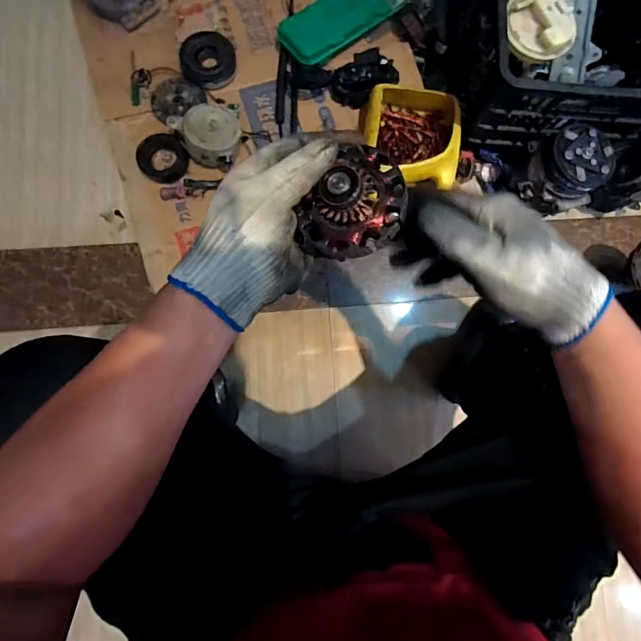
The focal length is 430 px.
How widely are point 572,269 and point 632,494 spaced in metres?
0.16

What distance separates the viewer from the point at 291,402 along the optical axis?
2.718 ft

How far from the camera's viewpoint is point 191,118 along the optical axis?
2.606 ft

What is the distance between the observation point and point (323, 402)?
2.715ft

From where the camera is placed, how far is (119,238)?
86.8cm

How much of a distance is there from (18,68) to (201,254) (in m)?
0.94

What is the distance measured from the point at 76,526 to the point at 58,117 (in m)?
0.87

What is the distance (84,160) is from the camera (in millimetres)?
868

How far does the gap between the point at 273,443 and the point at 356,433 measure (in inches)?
5.90

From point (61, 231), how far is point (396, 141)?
0.66 m

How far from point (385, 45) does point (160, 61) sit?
0.47m

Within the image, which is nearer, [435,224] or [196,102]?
[435,224]

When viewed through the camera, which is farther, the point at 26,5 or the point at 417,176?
the point at 26,5

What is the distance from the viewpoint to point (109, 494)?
0.29 meters

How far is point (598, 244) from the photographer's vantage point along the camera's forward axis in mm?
864

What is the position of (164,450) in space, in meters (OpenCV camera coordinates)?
(-0.101, 0.085, 0.314)

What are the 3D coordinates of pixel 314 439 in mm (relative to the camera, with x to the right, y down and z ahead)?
(-5, 213, 824)

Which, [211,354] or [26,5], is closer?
[211,354]

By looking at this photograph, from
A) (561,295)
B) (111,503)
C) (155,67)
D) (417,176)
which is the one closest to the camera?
(561,295)

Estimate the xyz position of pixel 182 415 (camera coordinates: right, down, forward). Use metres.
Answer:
(-0.090, 0.061, 0.311)

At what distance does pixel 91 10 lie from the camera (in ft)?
2.83

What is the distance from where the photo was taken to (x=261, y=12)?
0.88 metres

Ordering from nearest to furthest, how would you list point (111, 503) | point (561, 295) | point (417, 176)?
point (561, 295)
point (111, 503)
point (417, 176)
